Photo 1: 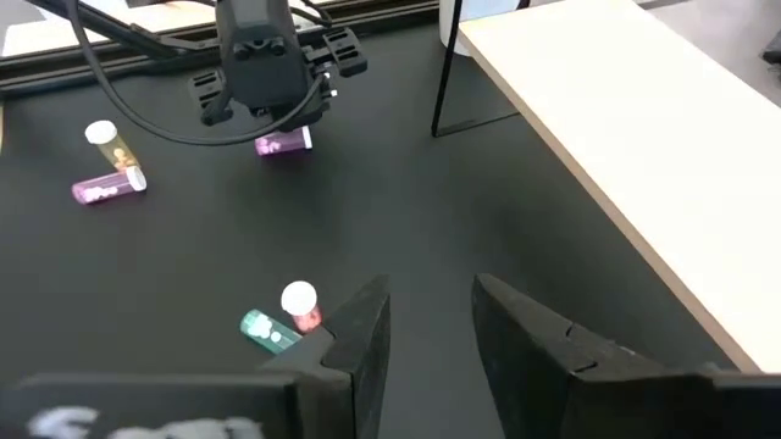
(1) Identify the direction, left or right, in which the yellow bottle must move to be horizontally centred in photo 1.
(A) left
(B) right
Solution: (B) right
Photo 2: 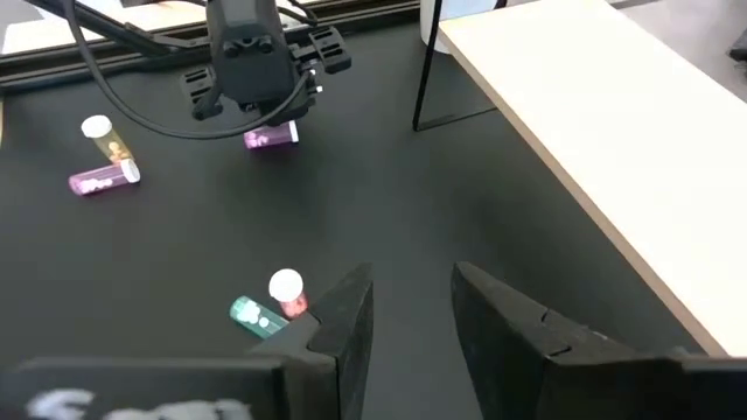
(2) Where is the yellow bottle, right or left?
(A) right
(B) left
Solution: (B) left
